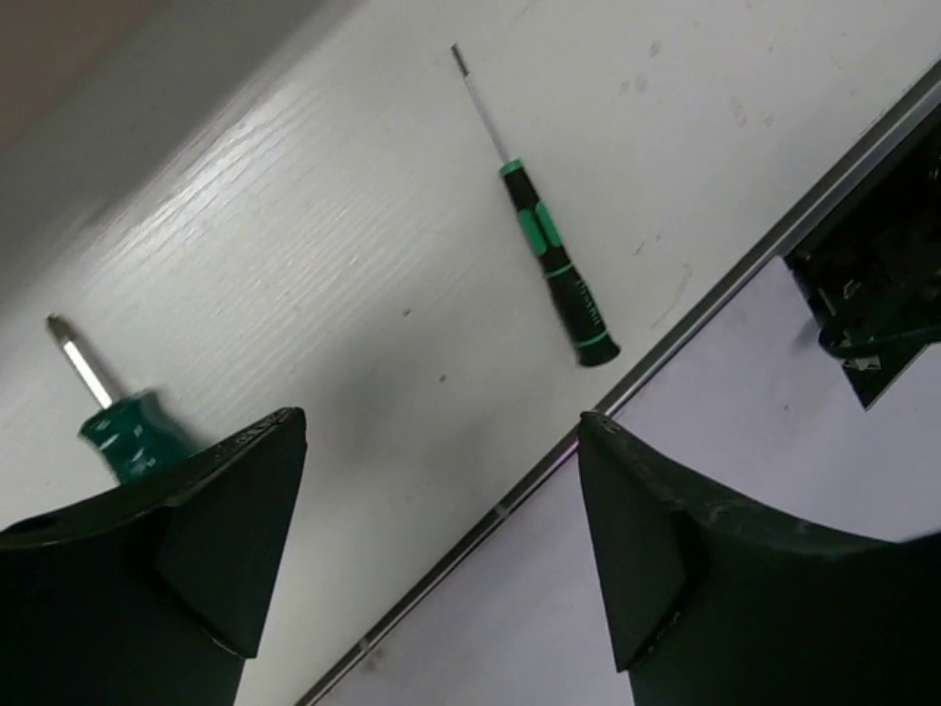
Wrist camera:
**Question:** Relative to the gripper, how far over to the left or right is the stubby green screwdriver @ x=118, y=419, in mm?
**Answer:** 120 millimetres left

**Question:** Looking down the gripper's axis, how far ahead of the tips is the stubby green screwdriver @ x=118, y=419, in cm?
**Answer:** 3.3 centimetres

